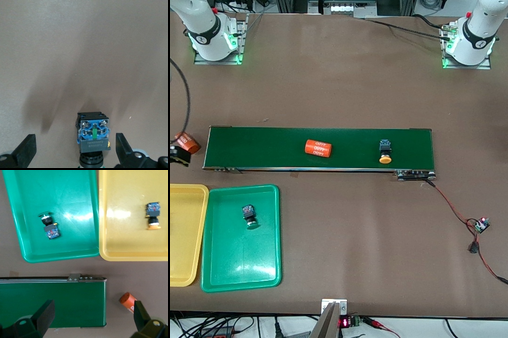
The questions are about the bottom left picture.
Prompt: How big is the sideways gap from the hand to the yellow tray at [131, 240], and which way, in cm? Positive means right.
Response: 10.2

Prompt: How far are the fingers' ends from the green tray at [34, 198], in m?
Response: 0.388

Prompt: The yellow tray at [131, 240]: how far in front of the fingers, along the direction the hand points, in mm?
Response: 288

